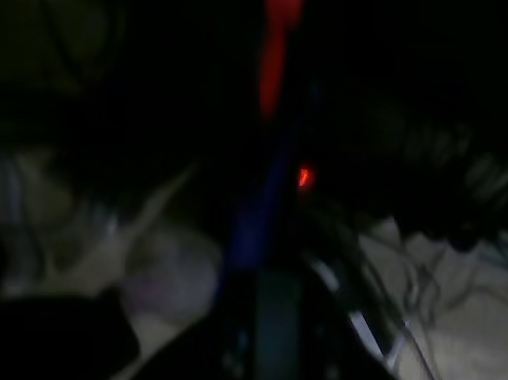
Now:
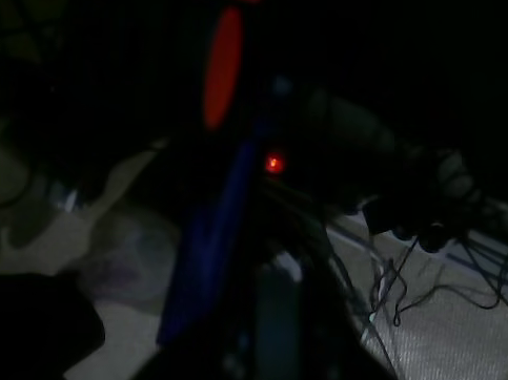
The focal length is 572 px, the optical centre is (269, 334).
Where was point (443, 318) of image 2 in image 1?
[478, 320]
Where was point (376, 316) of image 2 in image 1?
[410, 320]
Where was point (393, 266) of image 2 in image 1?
[426, 270]
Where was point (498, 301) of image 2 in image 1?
out of view
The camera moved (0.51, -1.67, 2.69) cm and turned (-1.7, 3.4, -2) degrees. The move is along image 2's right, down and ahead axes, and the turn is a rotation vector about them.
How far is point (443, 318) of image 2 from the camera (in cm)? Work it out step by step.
Same point in image 1: (478, 320)
Lens distortion: small
With the camera's turn undone = (478, 320) rotated by (1.7, -3.4, 2) degrees = (441, 310)
Disparity in y = 310 - 318 = -8 px, too small to triangulate
Depth by eye ≈ 94.9 cm
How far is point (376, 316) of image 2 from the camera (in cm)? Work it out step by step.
Same point in image 1: (410, 320)
Lens distortion: small
With the camera's turn undone = (410, 320) rotated by (1.7, -3.4, 2) degrees = (375, 308)
Disparity in y = 308 - 316 = -8 px, too small to triangulate
Depth by eye ≈ 97.2 cm
